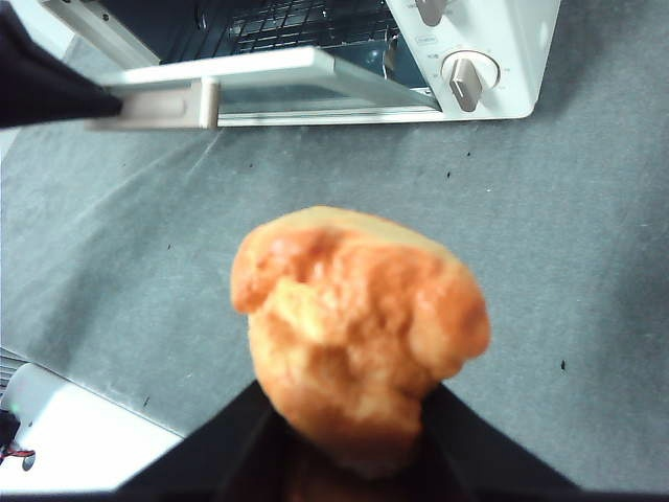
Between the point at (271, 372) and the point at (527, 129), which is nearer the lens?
The point at (271, 372)
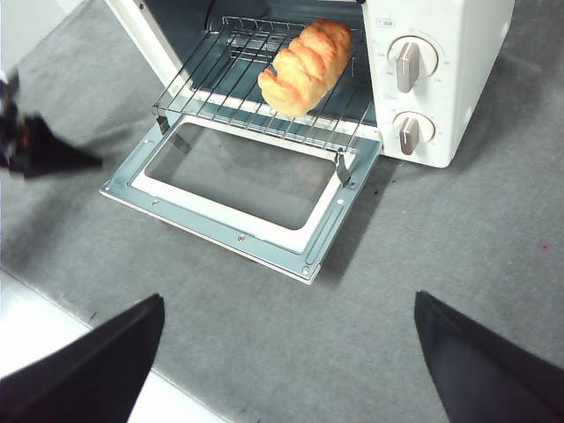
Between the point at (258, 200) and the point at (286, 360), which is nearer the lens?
The point at (286, 360)
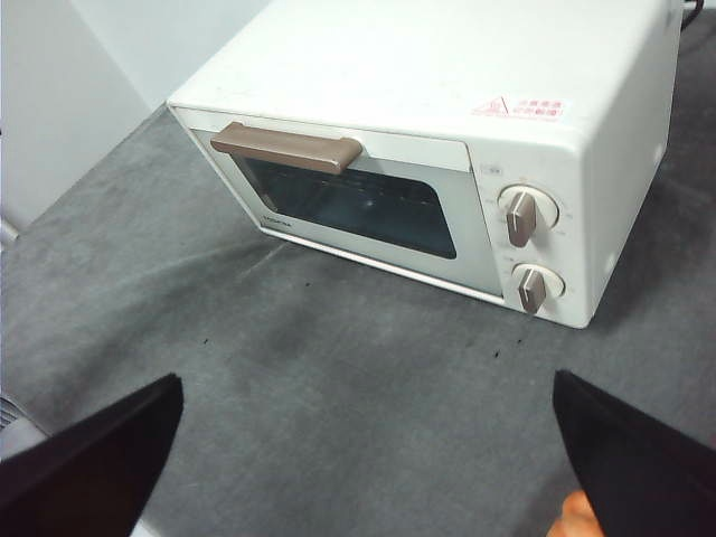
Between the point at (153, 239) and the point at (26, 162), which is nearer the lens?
The point at (153, 239)
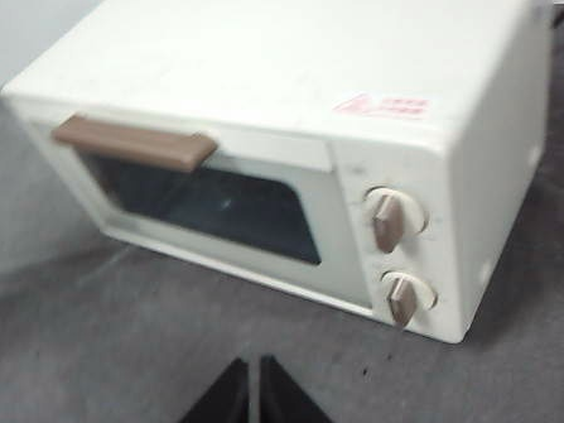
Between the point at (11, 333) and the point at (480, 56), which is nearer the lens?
The point at (480, 56)
